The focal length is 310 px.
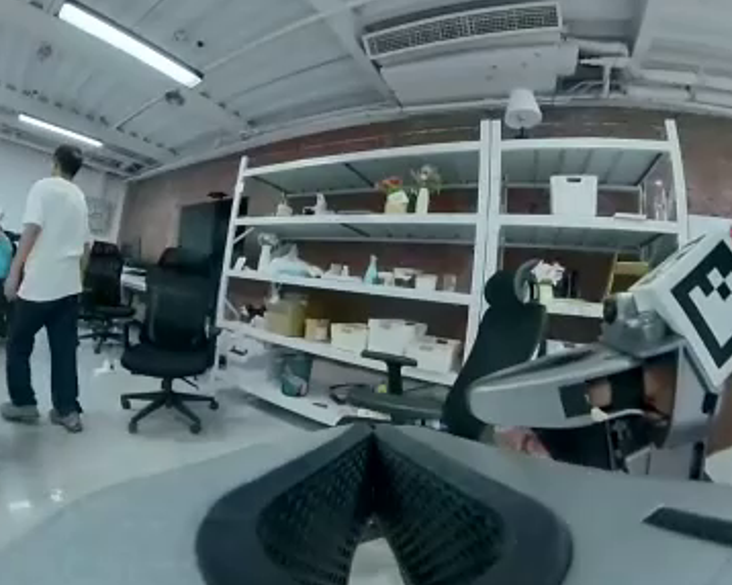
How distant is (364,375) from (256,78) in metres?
2.979

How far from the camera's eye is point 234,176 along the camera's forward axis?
347.8 centimetres

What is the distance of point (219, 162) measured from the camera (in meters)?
3.669

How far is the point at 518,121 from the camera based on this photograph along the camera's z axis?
5.107 ft

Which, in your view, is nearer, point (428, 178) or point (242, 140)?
point (428, 178)

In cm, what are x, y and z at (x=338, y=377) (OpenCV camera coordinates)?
(-23.4, 72.2, 257.7)

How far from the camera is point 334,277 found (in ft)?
6.343

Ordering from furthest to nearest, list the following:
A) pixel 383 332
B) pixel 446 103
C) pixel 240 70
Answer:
pixel 240 70 → pixel 446 103 → pixel 383 332

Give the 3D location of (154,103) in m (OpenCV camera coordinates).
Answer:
(-2.585, -2.261, 2.932)

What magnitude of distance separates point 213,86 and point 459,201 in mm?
2799

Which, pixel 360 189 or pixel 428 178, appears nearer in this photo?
pixel 428 178

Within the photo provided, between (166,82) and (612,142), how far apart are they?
154.94 inches

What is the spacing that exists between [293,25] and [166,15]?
112.4cm

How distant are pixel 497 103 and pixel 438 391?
216.3cm

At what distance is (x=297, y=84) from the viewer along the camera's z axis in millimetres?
2650

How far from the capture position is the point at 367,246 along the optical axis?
2553mm

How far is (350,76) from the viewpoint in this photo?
8.050 ft

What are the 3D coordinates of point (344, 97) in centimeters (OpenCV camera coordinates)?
(-22.4, -198.5, 279.3)

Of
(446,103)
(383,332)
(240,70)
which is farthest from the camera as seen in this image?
(240,70)

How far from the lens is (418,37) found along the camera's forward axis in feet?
5.389

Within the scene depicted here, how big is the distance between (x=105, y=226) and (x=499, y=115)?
6206 millimetres

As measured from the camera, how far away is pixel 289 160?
9.971ft
